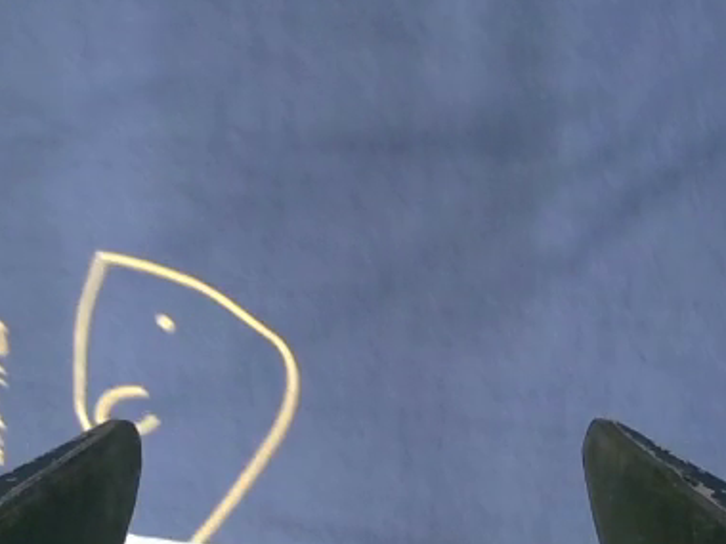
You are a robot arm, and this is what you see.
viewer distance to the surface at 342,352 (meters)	0.340
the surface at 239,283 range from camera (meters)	0.346
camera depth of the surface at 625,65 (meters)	0.286
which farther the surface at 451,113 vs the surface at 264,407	surface at 264,407
